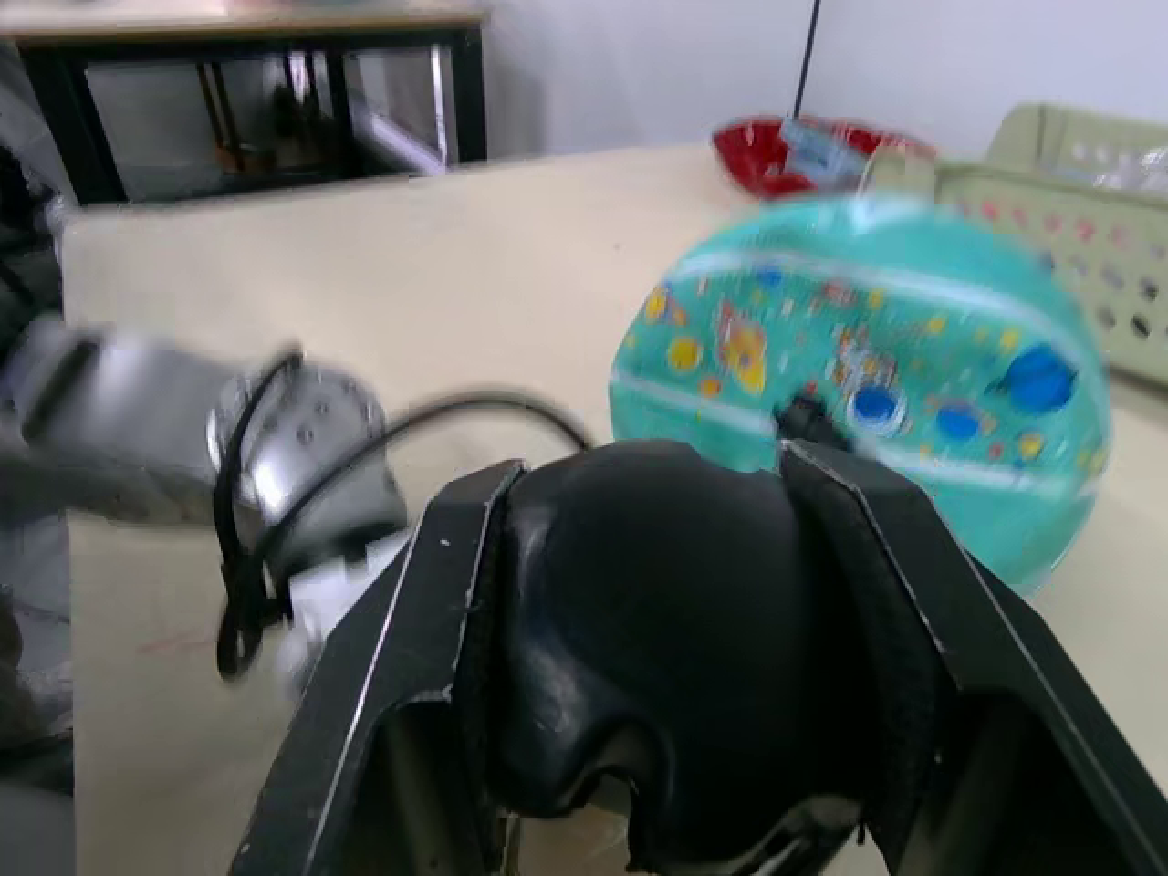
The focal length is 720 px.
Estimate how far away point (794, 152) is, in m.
0.745
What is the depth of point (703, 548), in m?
0.072
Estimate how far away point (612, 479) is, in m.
0.077
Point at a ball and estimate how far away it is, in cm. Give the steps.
Position in the image: (876, 365)
Opposite edges: (662, 277), (1109, 450)
Span in the image = √((1109 - 662)² + (450 - 277)²) = 479 px
Actual span ≈ 15.9 cm
Distance from the camera = focal length · actual span / span in the image = 720 · 15.9 / 479 = 23.9 cm
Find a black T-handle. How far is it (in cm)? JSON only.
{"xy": [672, 639], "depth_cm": 6.6}
